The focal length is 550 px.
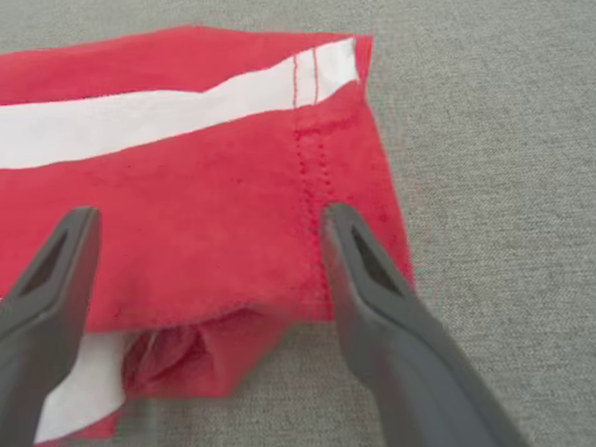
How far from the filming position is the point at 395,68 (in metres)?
0.246

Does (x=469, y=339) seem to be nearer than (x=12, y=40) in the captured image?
Yes

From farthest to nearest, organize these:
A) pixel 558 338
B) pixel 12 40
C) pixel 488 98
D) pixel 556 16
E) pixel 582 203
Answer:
1. pixel 12 40
2. pixel 556 16
3. pixel 488 98
4. pixel 582 203
5. pixel 558 338

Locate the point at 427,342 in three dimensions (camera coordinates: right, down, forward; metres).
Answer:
(0.018, 0.017, 0.080)

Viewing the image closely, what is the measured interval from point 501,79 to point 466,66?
0.016m

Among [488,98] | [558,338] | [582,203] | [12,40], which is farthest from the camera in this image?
[12,40]

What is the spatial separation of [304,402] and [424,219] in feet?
0.243

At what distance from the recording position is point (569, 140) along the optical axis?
8.21 inches

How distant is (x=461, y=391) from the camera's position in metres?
0.073

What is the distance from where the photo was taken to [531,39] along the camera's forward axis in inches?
9.96

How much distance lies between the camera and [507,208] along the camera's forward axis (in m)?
0.191

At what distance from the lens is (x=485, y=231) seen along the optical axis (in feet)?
0.610

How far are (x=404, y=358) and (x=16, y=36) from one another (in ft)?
1.097

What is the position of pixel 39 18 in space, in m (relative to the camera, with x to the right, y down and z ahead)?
(-0.170, -0.137, 0.338)

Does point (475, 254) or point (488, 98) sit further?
point (488, 98)

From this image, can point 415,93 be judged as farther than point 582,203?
Yes

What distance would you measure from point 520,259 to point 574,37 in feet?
0.424

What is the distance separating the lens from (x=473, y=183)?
0.652 feet

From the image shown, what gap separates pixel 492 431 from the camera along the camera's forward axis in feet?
0.224

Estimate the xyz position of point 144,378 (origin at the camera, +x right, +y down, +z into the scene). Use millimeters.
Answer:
(-45, 45, 156)

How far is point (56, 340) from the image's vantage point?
3.26 inches

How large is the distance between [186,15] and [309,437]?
0.248 meters
